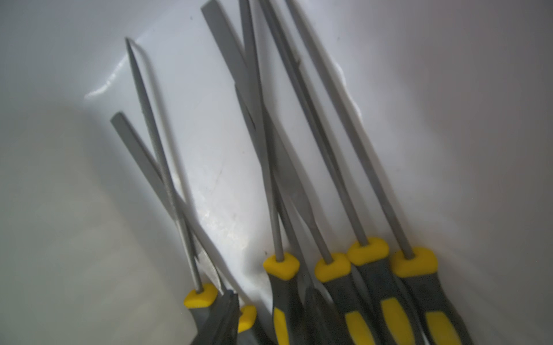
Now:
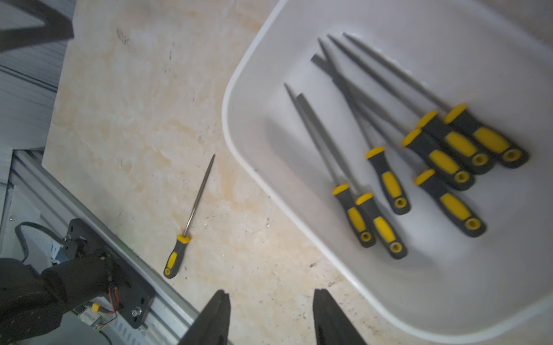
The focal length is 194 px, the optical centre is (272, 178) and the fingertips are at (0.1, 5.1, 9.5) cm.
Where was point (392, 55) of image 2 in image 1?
[356, 95]
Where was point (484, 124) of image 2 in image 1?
[448, 304]
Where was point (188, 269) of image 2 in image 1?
out of view
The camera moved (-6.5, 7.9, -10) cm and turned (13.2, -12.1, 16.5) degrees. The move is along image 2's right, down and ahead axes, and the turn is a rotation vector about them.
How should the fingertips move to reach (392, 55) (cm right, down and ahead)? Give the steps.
In image 1: (356, 95)
Lens distortion: small, but non-square pixels can throw off triangulation
Depth ~ 17.6 cm
Right of the camera ~ 10.8 cm
Down from the camera ~ -10.5 cm
From the fingertips = (right, down, depth) - fingertips = (10.8, -10.5, 17.6) - (0.1, 5.1, 9.5) = (10.7, -15.6, 8.1) cm
If I closed now, would that point be between the fingertips? no
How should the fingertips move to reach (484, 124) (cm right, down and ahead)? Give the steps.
In image 1: (448, 304)
Lens distortion: small
Without the rotation = (448, 304) rotated by (-13.2, 12.1, -16.5) degrees = (657, 339)
Parallax in y = 339 - 124 = 215 px
Pixels from centre = 339 - 178 = 161 px
Depth = (focal length * move down - pixels from centre * move ahead) / parallax = (194 * 7.9 - 161 * (-10)) / 215 = (1532.6 - (-1610)) / 215 = 3142.6 / 215 = 14.6 cm
Right of the camera ~ 16.0 cm
Down from the camera ~ -3.8 cm
From the fingertips = (right, down, depth) - fingertips = (16.0, -3.8, 14.6) - (0.1, 5.1, 9.5) = (15.9, -8.9, 5.1) cm
If I closed now, would that point be between the fingertips? no
